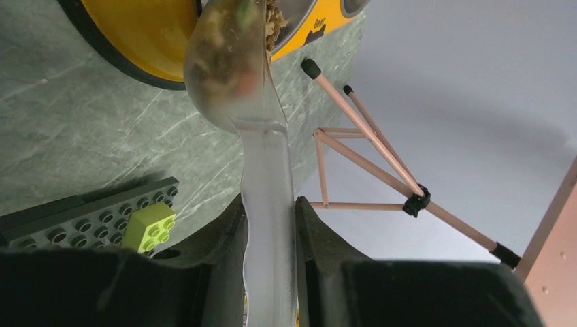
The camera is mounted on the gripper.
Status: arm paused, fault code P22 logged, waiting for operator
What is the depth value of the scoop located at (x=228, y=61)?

5.0 in

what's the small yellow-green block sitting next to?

It's next to the dark studded toy-brick piece.

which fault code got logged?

P22

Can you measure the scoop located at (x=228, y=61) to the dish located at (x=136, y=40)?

2.9 in

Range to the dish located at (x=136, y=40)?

6.4 in

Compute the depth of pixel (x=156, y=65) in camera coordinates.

7.4 in

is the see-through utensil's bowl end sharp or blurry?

It looks soft and a bit blurry.

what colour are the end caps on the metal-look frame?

black

